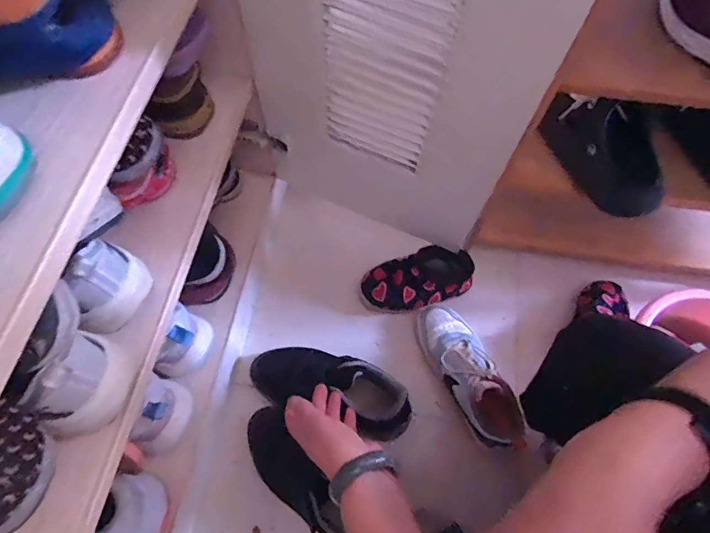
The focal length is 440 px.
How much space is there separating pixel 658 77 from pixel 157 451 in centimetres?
77.4

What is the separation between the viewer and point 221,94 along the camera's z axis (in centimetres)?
59.8

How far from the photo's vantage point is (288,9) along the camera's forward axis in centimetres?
49.8

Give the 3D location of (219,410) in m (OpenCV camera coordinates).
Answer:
(-0.226, 0.240, 0.728)

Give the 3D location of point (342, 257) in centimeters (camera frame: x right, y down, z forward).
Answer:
(-2.5, -1.9, 89.4)

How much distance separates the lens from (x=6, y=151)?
0.914 ft

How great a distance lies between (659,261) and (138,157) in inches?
34.95

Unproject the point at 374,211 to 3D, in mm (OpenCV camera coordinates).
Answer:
(34, -95, 758)

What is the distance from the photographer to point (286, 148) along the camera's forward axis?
71.8cm

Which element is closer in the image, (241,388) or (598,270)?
(241,388)

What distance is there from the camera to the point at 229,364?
74.7 centimetres

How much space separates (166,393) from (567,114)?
26.70 inches

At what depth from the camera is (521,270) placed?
83.2 cm

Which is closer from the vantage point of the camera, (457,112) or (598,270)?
(457,112)

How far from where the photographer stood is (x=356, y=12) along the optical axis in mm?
465

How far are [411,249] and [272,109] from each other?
39.2 cm

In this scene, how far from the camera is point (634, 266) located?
32.87 inches

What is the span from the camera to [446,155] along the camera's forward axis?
58.3cm

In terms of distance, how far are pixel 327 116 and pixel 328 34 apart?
5.07 inches

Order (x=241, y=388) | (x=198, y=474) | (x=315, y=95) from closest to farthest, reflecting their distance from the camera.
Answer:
1. (x=315, y=95)
2. (x=198, y=474)
3. (x=241, y=388)

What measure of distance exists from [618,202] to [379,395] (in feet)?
1.480

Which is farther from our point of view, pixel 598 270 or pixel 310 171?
pixel 598 270

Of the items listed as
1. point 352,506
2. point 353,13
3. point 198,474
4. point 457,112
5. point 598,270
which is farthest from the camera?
point 598,270
